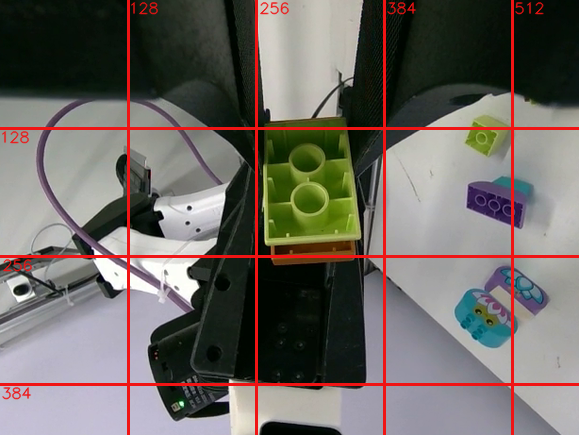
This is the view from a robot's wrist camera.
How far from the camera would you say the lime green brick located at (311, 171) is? About 12.5cm from the camera.
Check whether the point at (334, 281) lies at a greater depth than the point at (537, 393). No
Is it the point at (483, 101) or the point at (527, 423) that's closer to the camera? Should be the point at (483, 101).
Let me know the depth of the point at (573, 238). Around 37.4cm.
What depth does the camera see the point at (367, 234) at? I'd estimate 71.3cm.
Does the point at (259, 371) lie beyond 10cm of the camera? Yes
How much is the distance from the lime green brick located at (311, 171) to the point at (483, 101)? It's about 35.5cm.
